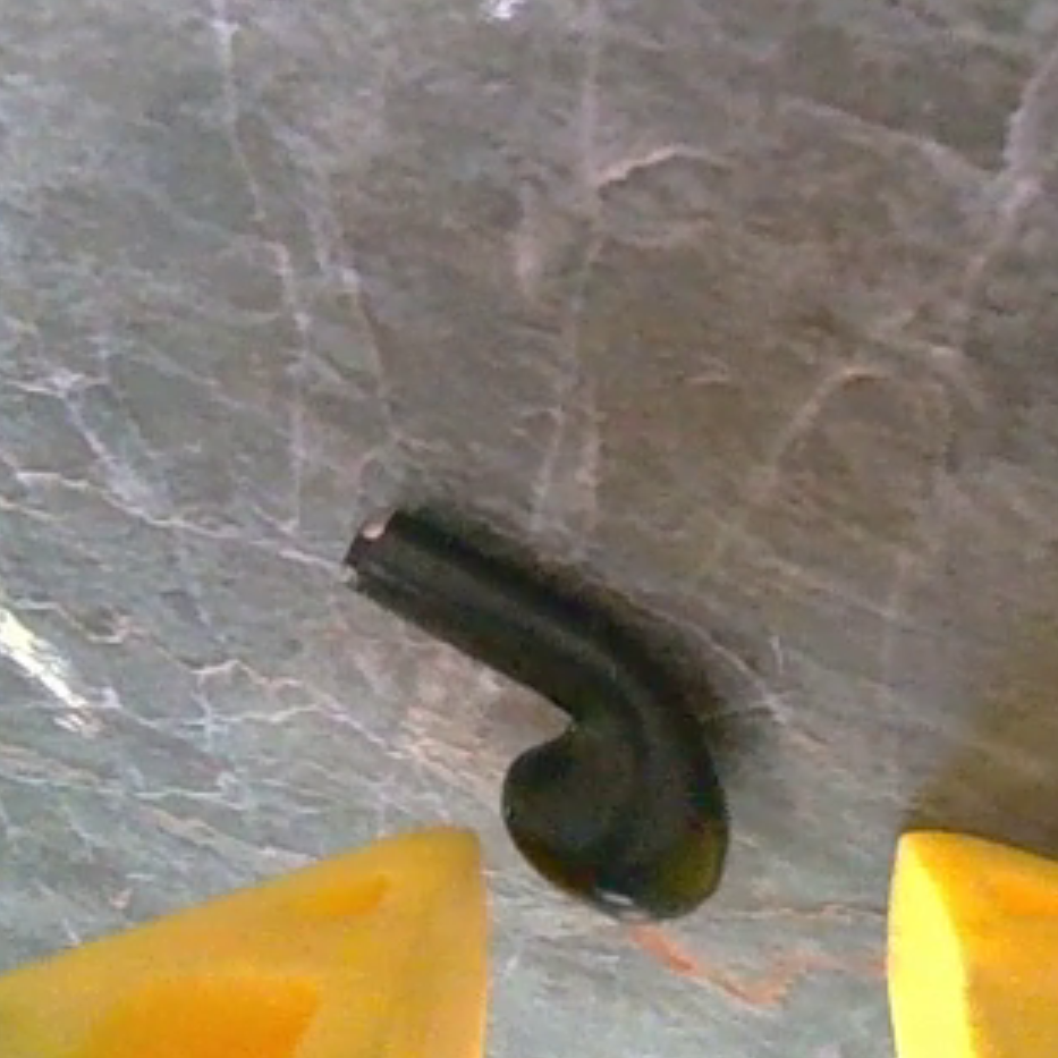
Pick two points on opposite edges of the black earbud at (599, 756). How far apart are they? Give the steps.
Actual size ≈ 3.1 cm
Edge pixels: (446, 512), (694, 907)
Size in the image = √((694 - 446)² + (907 - 512)²) = 466 px
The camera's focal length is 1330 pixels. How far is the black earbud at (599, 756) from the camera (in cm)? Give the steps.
Distance from the camera = focal length × actual size / size in the image = 1330 × 3.1 / 466 = 8.8 cm
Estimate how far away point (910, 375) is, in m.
0.071
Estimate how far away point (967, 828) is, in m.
0.087
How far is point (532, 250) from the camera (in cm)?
7.5
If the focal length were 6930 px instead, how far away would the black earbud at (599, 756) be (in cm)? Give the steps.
Distance from the camera = focal length × actual size / size in the image = 6930 × 3.1 / 466 = 46.1 cm
